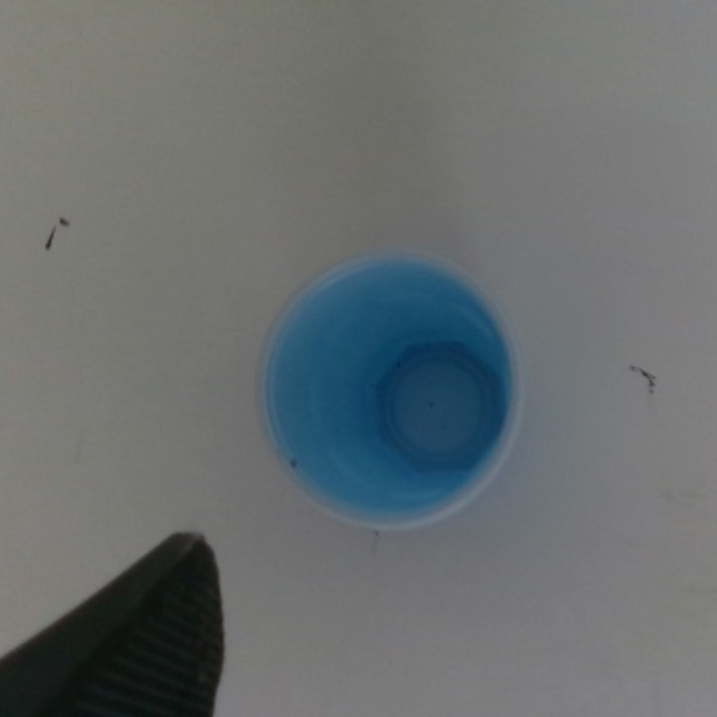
How far in front of the tool tip does the cup at column 387, row 391 sit along the gripper's axis, ignoring sideways offset (centimetres)?
Answer: 18.8
Figure out whether the cup at column 387, row 391 lies left or right of the hand.
Answer: left
